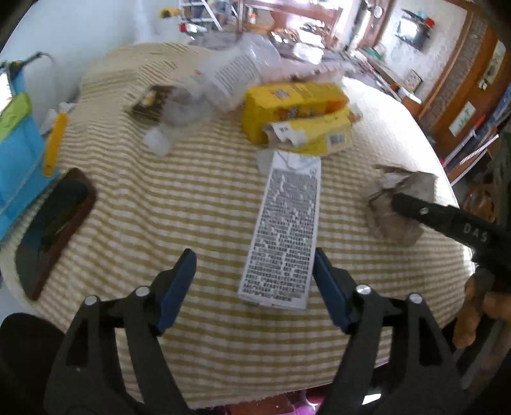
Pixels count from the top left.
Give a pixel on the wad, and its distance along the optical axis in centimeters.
(383, 223), 16.9 centimeters
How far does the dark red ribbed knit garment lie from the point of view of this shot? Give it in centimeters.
not found
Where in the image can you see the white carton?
(284, 229)
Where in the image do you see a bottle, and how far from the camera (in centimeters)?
(198, 105), 17.0 centimeters
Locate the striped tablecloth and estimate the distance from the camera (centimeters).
(192, 198), 17.9 centimeters
